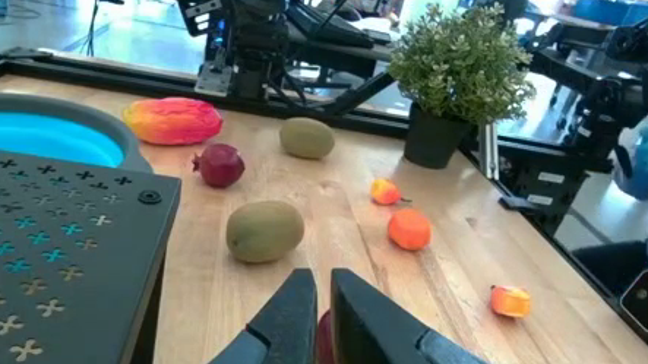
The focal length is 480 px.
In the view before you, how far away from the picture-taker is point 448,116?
657 millimetres

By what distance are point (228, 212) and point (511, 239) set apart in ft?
1.044

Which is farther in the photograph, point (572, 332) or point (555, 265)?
point (555, 265)

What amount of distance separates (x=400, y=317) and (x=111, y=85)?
0.729 meters

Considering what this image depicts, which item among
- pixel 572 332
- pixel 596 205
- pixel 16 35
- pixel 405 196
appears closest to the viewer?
pixel 572 332

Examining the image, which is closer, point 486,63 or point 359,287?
point 359,287

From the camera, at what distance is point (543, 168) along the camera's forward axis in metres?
0.839

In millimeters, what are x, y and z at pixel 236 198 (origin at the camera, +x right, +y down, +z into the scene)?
(-92, 17, 489)

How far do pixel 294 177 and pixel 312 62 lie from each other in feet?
2.048

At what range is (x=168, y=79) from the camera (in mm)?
759

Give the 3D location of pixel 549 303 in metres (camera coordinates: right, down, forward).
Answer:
(0.202, 0.110, 0.444)

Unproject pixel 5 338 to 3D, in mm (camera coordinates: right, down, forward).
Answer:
(-77, 38, 105)

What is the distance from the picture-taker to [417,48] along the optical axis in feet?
2.068

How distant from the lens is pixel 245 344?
0.221 ft

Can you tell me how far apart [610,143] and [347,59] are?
0.547m

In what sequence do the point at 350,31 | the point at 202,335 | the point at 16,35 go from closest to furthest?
the point at 202,335, the point at 350,31, the point at 16,35

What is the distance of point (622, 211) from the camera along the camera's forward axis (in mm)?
3187

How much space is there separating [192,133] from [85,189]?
403 millimetres

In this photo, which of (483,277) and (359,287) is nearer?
(359,287)

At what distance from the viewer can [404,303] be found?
39.2cm

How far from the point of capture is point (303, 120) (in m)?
0.627

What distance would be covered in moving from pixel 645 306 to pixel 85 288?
46.6 centimetres

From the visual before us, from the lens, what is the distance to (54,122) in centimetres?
39.9
